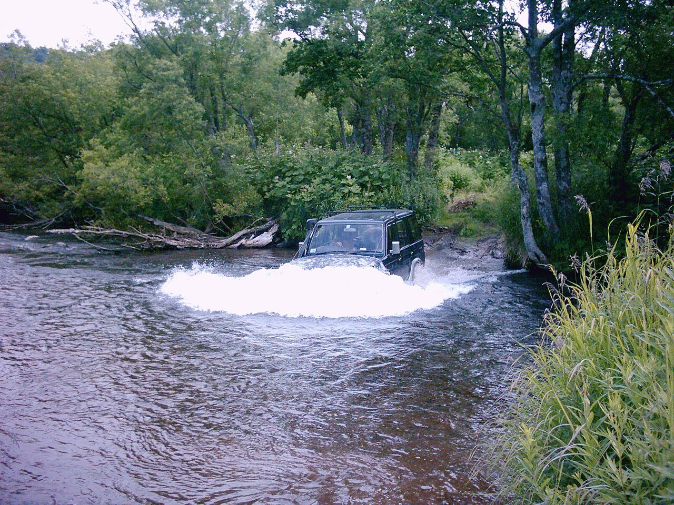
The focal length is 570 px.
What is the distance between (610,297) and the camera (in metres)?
4.76

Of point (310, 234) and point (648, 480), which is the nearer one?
point (648, 480)

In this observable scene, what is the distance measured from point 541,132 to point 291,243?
11.3 m

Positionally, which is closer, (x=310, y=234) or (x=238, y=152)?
(x=310, y=234)

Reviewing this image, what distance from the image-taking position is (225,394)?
24.4 ft

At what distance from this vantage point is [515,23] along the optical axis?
14820 millimetres

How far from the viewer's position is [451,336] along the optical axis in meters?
9.92

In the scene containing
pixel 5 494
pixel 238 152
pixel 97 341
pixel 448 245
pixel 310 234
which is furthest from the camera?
pixel 238 152

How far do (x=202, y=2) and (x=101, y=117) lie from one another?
821 centimetres

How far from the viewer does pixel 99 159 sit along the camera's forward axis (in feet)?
86.2

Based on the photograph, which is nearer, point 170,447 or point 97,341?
point 170,447

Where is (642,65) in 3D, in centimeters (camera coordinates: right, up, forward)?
(771, 472, 1428)

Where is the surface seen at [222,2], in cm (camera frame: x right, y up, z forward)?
(-601, 1314, 2969)

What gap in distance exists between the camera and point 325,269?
11.4m

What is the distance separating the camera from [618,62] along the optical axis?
14930mm

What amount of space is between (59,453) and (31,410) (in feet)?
4.90

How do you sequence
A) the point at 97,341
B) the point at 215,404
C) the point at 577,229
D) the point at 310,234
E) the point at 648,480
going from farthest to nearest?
the point at 577,229 → the point at 310,234 → the point at 97,341 → the point at 215,404 → the point at 648,480

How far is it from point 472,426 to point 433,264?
11.8 metres

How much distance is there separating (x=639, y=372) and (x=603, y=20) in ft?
39.9

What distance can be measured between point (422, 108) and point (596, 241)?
11312 millimetres

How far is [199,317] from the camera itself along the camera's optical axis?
11445mm

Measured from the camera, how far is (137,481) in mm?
5336

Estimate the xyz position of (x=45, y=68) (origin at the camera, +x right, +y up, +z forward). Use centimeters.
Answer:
(-1535, 972, 2981)
